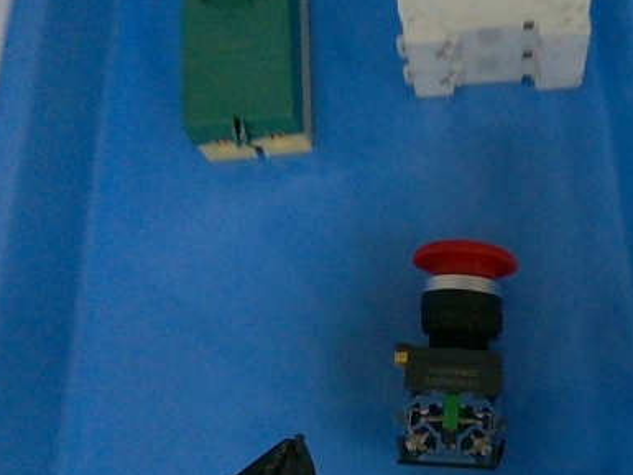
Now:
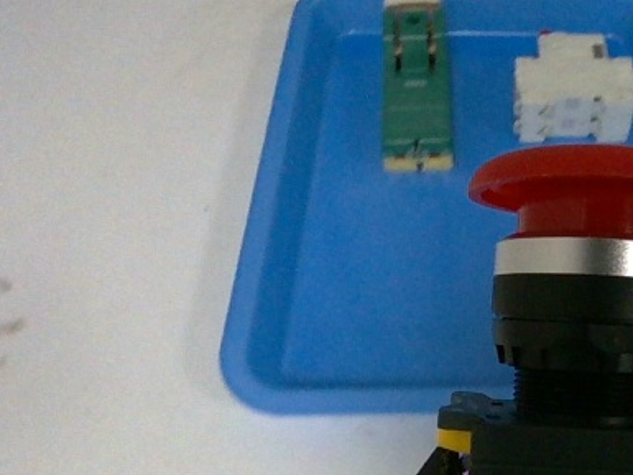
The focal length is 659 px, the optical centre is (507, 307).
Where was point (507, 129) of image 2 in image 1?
[394, 76]
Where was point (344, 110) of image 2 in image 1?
[143, 57]
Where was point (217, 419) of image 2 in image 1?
out of view
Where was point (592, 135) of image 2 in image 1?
[526, 83]
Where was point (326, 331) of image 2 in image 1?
[119, 442]
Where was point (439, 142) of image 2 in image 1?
[277, 118]
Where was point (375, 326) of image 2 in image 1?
[195, 429]
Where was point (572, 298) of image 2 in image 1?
moved
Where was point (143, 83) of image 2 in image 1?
out of view
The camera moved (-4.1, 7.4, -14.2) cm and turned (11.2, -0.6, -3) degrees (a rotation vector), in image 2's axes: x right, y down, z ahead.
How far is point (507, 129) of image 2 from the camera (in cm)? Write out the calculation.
In image 1: (394, 76)
Lens distortion: small
Without the rotation = (394, 76) rotated by (-11.2, 0.6, 3) degrees = (415, 208)
Shift in x = 415 - 507 = -92 px
Pixels from centre = 415 - 507 = -92 px
Depth = (focal length * move right - pixels from centre * move ahead) / shift = (659 * (-4.1) - (-92) * (-14.2)) / (-92) = (-2701.9 - 1306.4) / (-92) = -4008.3 / (-92) = 43.6 cm
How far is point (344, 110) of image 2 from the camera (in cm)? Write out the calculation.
In image 1: (143, 57)
Lens distortion: small
Without the rotation = (143, 57) rotated by (-11.2, 0.6, 3) degrees = (181, 180)
Shift in x = 181 - 344 = -163 px
Pixels from centre = 181 - 507 = -326 px
Depth = (focal length * move right - pixels from centre * move ahead) / shift = (659 * (-4.1) - (-326) * (-14.2)) / (-163) = (-2701.9 - 4629.2) / (-163) = -7331.1 / (-163) = 45.0 cm
